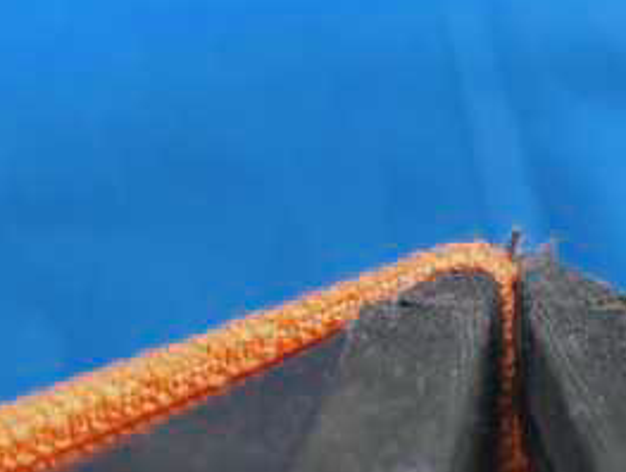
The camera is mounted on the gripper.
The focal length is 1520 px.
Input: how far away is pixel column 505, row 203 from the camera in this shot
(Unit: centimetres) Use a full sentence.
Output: The camera is separated from pixel column 505, row 203 by 34 centimetres.
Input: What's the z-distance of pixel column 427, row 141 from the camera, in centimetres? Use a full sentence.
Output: Relative to the camera, pixel column 427, row 141 sits at a depth of 35 centimetres.
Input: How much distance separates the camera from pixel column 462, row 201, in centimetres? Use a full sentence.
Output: The z-distance from the camera to pixel column 462, row 201 is 34 centimetres.
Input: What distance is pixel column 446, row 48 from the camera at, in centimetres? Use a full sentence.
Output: The photo places pixel column 446, row 48 at a depth of 36 centimetres.
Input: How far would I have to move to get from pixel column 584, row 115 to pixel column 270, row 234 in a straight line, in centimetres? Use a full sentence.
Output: Between pixel column 584, row 115 and pixel column 270, row 234, the distance is 8 centimetres.
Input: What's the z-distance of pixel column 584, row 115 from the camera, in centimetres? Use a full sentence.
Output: Pixel column 584, row 115 sits 35 centimetres from the camera.
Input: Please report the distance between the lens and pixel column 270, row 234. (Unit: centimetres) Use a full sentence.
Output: The distance from the camera to pixel column 270, row 234 is 35 centimetres.
